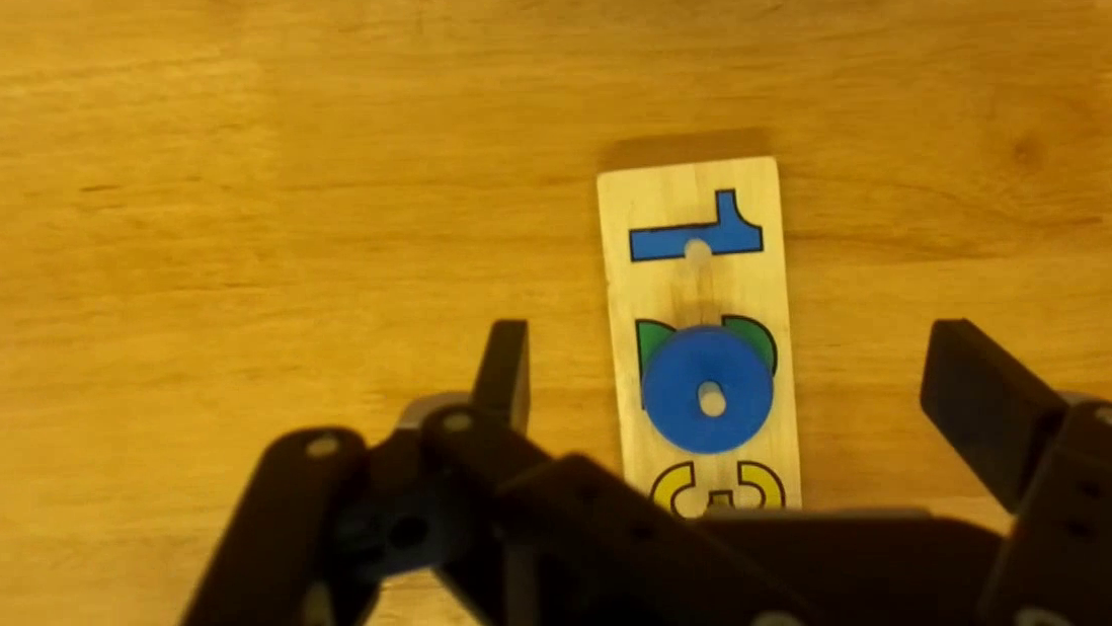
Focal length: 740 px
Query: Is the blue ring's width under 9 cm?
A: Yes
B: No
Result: A
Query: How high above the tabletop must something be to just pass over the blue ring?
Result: 1.7 cm.
